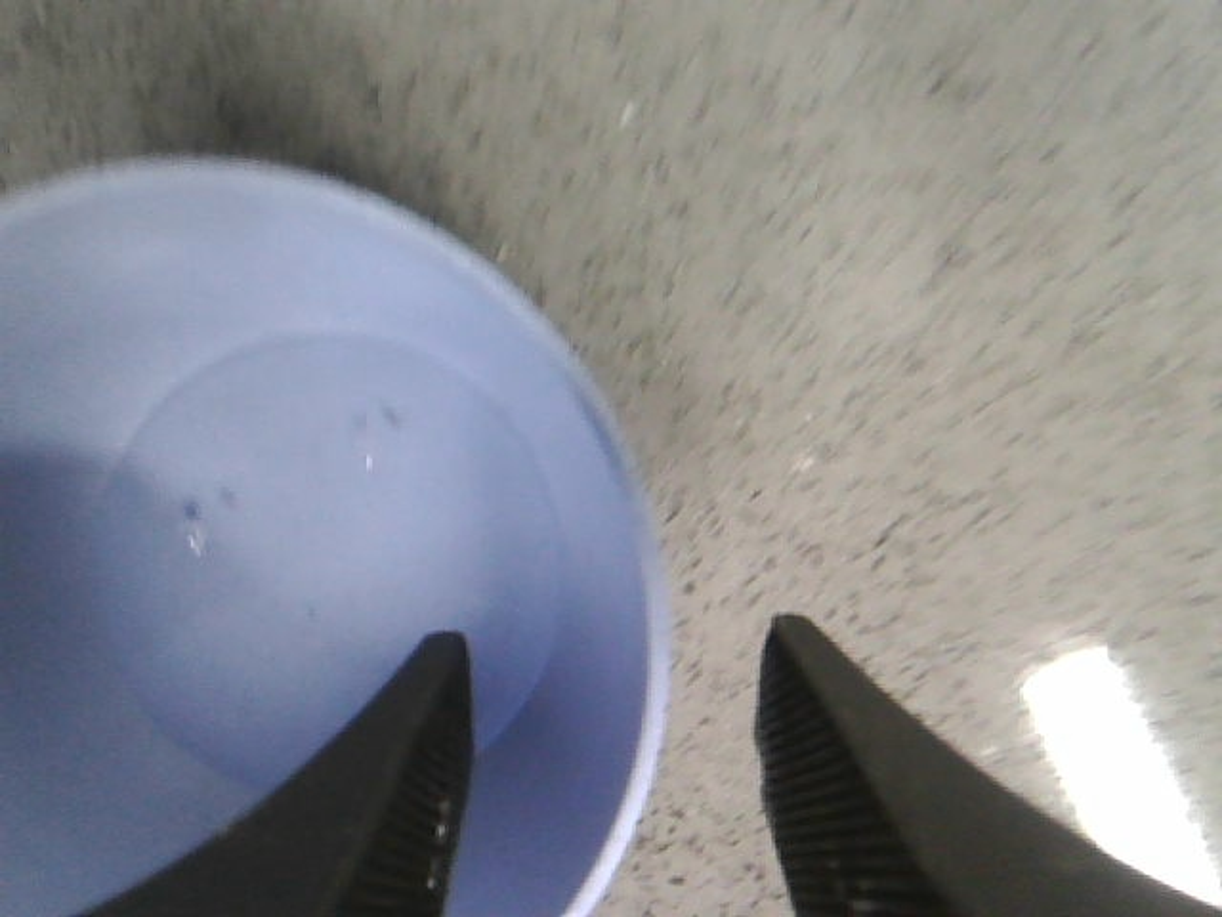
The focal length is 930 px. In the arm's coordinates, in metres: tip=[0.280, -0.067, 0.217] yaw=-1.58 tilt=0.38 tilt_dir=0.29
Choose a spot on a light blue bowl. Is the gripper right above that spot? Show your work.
Light blue bowl: at (302, 444)
Spot straight below the gripper: (642, 645)
Error right in the image ≈ -0.079 m
Error up in the image ≈ 0.033 m
Image right, in the arm's axes = (cos(yaw), sin(yaw)) = (cos(-1.58), sin(-1.58)) = (-0.009, -1.000)
Image up, in the arm's axes = (-sin(yaw), cos(yaw)) = (1.000, -0.009)
Move = error right * image right + error up * image up = -0.079 * (-0.009, -1.000) + 0.033 * (1.000, -0.009) = (0.034, 0.079) m
Goal = tip + move = (0.280, -0.067) + (0.034, 0.079) = (0.314, 0.012) m
Length of the move = sqrt(0.034^2 + 0.079^2) = 0.086 m
Lined up (within 0.02 m)? 0.086 >= 0.02, so no
